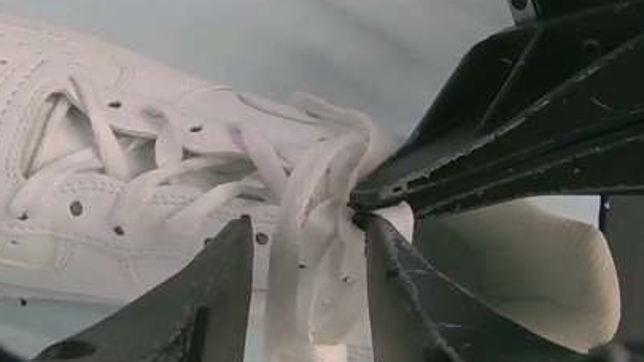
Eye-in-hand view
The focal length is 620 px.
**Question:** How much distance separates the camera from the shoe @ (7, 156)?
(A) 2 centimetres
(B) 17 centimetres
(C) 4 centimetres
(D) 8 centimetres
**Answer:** B

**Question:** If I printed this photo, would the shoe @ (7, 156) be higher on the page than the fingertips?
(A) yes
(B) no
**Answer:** A

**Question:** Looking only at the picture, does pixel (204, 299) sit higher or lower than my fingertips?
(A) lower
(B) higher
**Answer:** A

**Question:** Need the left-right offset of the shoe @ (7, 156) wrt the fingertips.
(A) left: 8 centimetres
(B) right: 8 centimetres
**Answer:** A

